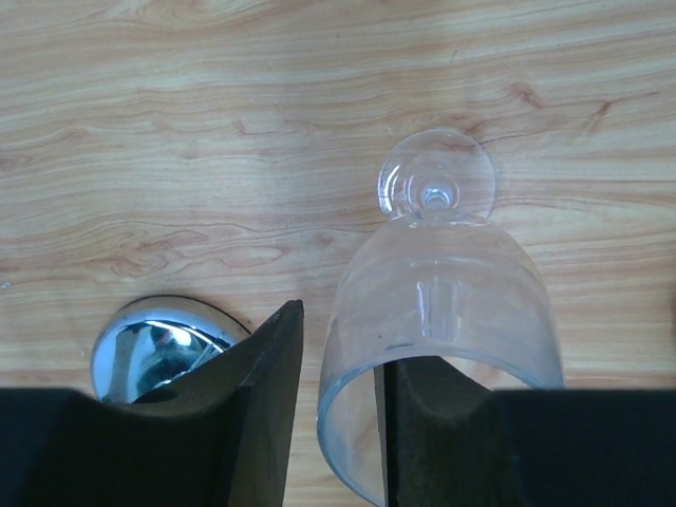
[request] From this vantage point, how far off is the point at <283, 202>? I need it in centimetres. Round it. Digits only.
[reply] 28
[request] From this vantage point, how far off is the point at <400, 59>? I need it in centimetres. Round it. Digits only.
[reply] 24
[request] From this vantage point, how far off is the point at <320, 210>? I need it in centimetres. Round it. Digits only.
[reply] 28
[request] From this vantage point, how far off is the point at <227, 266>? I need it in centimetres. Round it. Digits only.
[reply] 31
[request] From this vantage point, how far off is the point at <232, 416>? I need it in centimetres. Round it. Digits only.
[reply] 7
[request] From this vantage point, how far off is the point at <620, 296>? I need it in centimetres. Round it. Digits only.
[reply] 26
